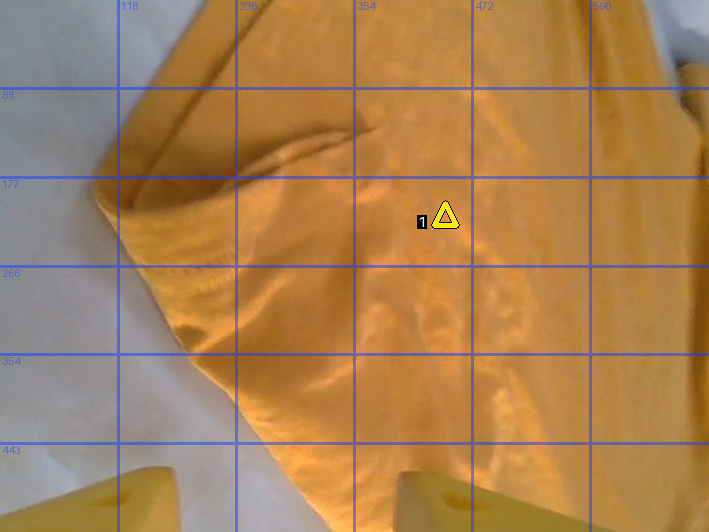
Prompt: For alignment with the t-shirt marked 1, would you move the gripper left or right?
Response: Right.

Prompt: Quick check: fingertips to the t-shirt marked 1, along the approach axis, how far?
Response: Approx. 16.4 cm.

